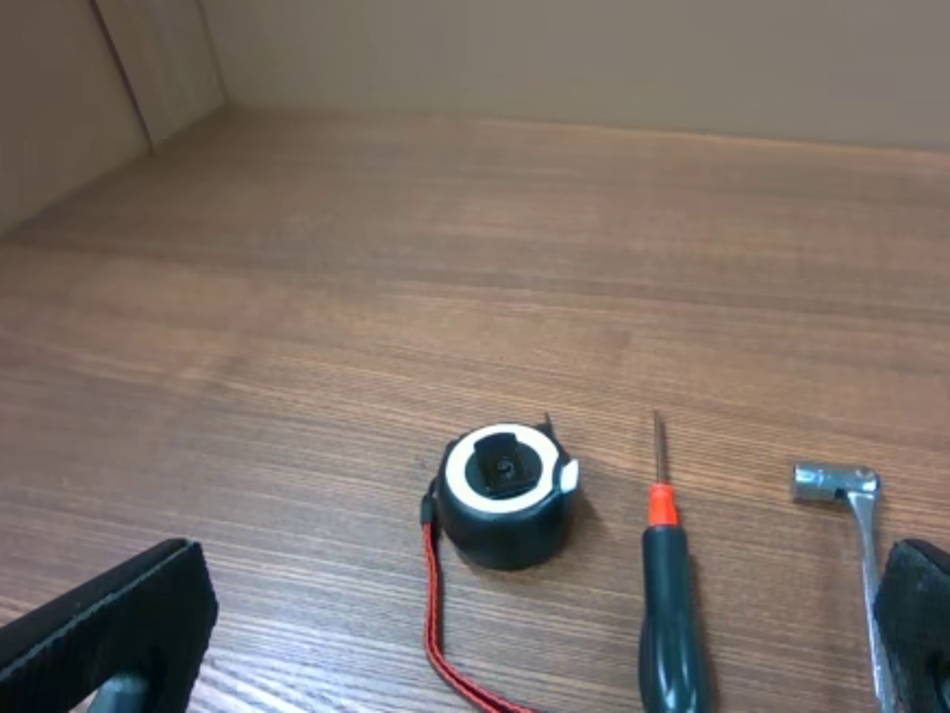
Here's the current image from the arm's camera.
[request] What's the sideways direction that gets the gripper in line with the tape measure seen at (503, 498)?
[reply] left
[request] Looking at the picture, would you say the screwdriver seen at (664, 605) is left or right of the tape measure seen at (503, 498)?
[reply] right
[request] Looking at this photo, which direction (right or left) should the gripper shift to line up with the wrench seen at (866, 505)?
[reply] right
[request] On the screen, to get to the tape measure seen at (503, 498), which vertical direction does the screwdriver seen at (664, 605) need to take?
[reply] up
